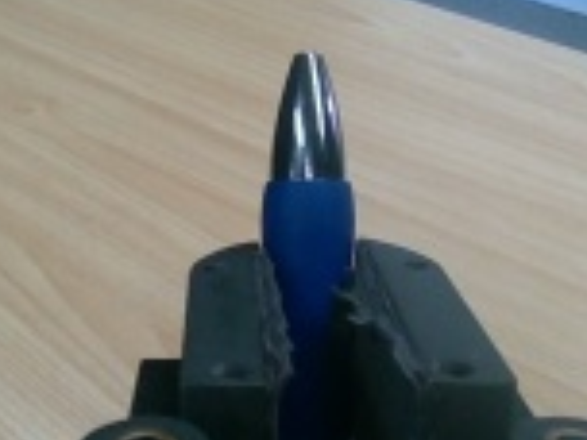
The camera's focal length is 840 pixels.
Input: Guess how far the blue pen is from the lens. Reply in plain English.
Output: Somewhere near 4.1 inches.
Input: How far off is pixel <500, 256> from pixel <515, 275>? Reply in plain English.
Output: 0.4 inches
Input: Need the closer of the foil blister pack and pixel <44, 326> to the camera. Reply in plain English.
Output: This image doesn't seem to have a foil blister pack in it.
